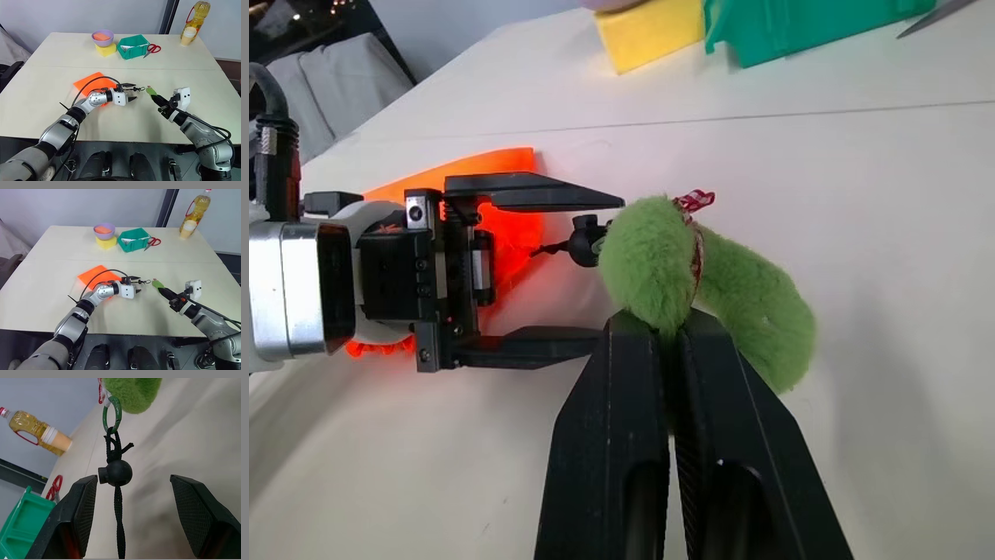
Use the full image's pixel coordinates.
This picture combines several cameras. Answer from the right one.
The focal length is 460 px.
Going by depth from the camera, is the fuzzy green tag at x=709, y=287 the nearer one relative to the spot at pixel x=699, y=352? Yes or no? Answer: No.
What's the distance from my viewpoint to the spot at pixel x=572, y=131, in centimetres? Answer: Approximately 41.3 cm.
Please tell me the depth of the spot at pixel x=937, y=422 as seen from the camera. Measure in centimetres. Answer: Approximately 14.7 cm.
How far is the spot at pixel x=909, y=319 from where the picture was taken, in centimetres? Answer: Approximately 17.5 cm.
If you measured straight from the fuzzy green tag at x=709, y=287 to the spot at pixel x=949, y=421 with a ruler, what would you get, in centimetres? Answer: Approximately 10.2 cm.
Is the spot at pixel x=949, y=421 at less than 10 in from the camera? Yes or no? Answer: Yes.
